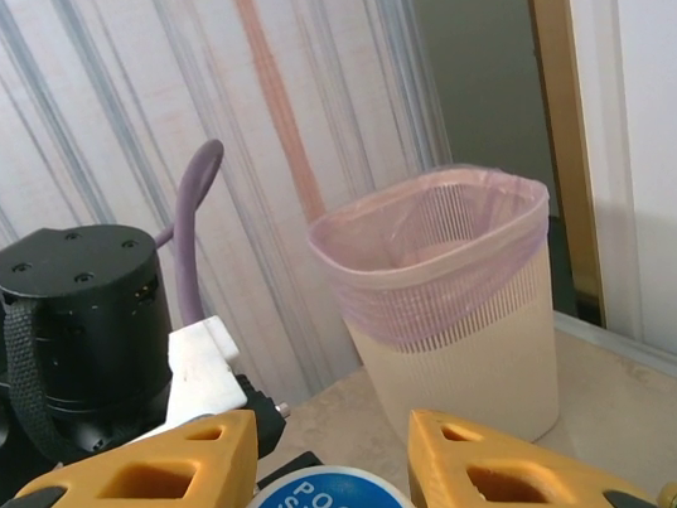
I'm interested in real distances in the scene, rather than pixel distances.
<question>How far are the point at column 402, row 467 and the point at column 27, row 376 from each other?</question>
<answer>~15.8 cm</answer>
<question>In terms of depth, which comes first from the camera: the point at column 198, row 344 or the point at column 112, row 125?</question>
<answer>the point at column 198, row 344</answer>
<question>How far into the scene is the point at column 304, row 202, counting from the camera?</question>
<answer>~81.5 cm</answer>
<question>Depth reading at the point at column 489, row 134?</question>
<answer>~229.3 cm</answer>
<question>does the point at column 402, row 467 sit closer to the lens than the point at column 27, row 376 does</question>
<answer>yes</answer>
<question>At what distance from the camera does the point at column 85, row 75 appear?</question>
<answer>~63.9 cm</answer>
